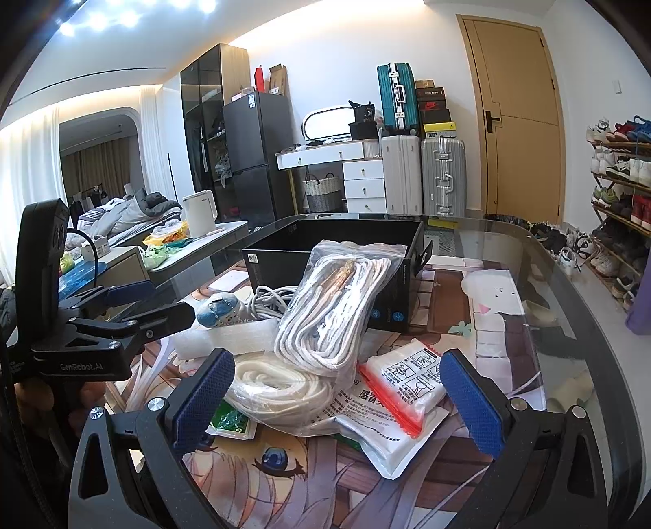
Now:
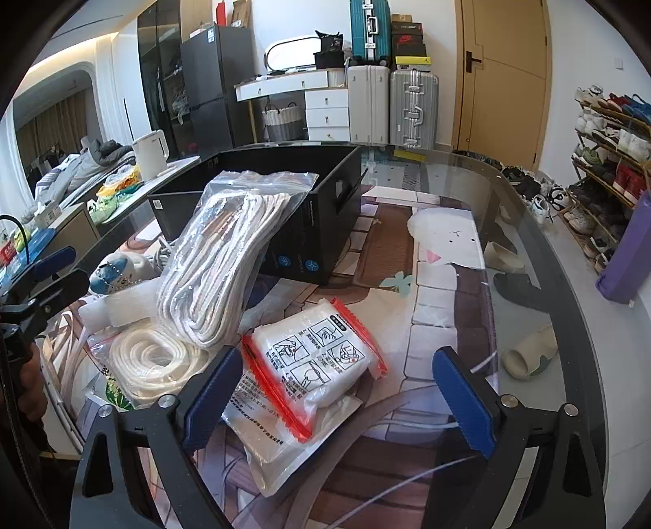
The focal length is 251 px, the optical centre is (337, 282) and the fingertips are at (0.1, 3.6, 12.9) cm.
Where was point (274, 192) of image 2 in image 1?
[377, 257]
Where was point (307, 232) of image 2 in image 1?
[398, 289]
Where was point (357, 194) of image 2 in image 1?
[426, 261]
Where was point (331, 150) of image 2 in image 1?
[402, 225]
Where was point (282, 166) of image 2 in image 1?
[367, 236]
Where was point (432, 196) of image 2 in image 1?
[476, 260]
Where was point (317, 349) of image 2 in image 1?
[420, 369]
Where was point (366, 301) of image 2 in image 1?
[440, 343]
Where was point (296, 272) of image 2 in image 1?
[383, 323]
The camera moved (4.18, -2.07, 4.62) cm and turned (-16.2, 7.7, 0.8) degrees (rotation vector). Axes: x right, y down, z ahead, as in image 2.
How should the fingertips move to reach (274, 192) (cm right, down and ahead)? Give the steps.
Same point in image 1: (377, 257)
Lens distortion: too large to triangulate
Estimated depth ≈ 13.6 cm
Right of the camera ≈ -3.7 cm
Down from the camera ≈ -5.2 cm
Offset = (right, down, depth) − fingertips = (-3.7, -5.2, 13.6) − (0.1, 3.6, 12.9) = (-3.8, -8.8, 0.7) cm
If I closed now, would that point be between the fingertips? no
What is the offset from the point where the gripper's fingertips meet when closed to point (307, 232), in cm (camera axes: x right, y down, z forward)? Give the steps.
Same point in image 1: (398, 289)
Lens distortion: small
Without the rotation = (398, 289) rotated by (16.2, -7.7, -0.8) degrees = (364, 217)
Shift in x = 364 − 307 = 57 px
Pixels from centre = 364 − 337 = 27 px
Depth = (focal length × move right − pixels from centre × move ahead) ÷ shift = (251 × 4.18 − 27 × 4.62) ÷ 57 = (1049.18 − 124.74) ÷ 57 = 924.44 ÷ 57 = 16.2 cm
Right of the camera = (x − centre x) × depth ÷ focal length = (307 − 337) × 16.2 ÷ 251 = -1.9 cm
Down from the camera = (y − centre y) × depth ÷ focal length = (232 − 282) × 16.2 ÷ 251 = -3.2 cm
Offset = (right, down, depth) − fingertips = (-1.9, -3.2, 16.2) − (0.1, 3.6, 12.9) = (-2.0, -6.8, 3.3) cm
If I closed now, would that point be between the fingertips? no
